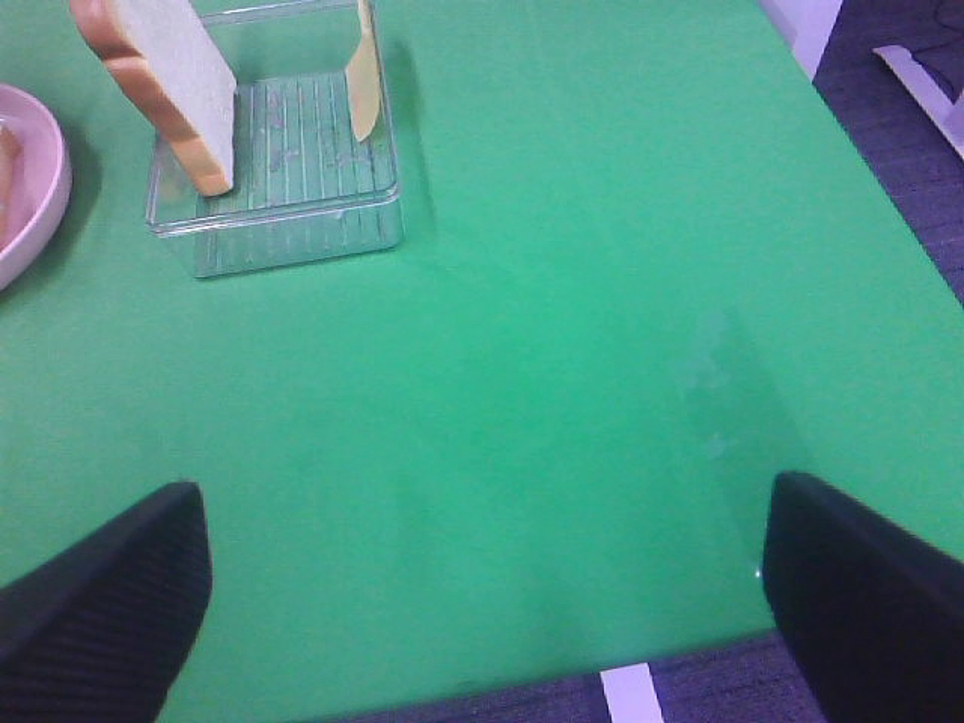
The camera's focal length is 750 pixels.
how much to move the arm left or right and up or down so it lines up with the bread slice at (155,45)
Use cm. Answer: 16.3 cm left, then 7.2 cm up
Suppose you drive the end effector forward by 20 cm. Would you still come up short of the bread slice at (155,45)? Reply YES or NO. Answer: YES
